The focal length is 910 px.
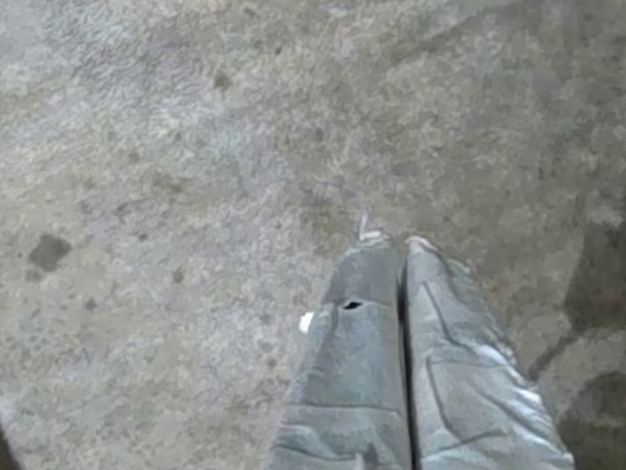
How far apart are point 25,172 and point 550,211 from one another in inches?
11.76

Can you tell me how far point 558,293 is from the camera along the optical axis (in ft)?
1.71

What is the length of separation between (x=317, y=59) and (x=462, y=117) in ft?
0.29

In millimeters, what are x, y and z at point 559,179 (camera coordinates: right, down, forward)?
(140, -31, 516)

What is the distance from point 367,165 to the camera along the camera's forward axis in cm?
51.6

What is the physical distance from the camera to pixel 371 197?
518 millimetres

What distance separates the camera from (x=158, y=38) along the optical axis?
20.14 inches

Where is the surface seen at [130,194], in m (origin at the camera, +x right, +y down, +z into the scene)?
(-0.104, -0.022, 0.518)

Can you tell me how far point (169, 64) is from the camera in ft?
1.68

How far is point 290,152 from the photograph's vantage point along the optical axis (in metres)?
0.52

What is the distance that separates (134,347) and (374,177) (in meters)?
0.17

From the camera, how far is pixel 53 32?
1.679 feet

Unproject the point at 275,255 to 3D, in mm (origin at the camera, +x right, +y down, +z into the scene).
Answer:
(-22, 13, 520)

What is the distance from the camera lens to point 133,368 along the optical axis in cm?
52.5

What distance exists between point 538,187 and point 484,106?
5.5 centimetres

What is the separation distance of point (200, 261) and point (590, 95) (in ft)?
0.78

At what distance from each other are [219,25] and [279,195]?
0.10m

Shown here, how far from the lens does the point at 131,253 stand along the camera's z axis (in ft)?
1.71
